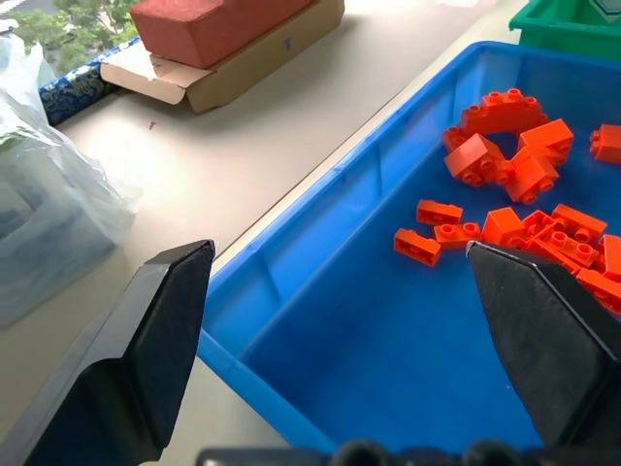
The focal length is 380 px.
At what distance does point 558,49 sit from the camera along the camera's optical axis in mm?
303

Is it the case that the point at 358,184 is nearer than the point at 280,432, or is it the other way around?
the point at 280,432

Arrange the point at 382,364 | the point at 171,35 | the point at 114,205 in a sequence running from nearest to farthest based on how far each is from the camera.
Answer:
the point at 382,364 < the point at 114,205 < the point at 171,35

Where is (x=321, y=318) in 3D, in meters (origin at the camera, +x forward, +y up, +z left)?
(0.231, -0.050, -0.007)

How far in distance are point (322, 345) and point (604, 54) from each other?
30.4cm

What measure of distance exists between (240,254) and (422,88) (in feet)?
0.616

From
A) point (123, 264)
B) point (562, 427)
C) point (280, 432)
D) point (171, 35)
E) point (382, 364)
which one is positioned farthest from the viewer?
point (171, 35)

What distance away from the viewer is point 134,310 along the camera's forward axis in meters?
0.065

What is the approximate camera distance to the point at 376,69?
1.419 ft

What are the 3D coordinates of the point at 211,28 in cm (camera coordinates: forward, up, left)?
(38.1, 20.8, 10.0)

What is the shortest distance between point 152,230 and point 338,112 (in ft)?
0.689

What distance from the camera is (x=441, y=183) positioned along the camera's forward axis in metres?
0.290

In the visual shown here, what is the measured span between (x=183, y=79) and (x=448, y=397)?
371 millimetres

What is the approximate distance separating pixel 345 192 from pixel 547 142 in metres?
0.151

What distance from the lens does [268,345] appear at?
0.225 m

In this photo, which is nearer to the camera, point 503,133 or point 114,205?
point 114,205

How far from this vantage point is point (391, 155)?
0.884ft

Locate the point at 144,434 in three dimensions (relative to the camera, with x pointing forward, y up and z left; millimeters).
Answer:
(66, -34, 29)

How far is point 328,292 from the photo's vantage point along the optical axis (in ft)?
0.796

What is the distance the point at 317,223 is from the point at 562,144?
18.5cm

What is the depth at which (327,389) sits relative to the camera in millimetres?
205

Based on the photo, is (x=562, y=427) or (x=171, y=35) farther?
(x=171, y=35)

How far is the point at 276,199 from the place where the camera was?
0.308 meters
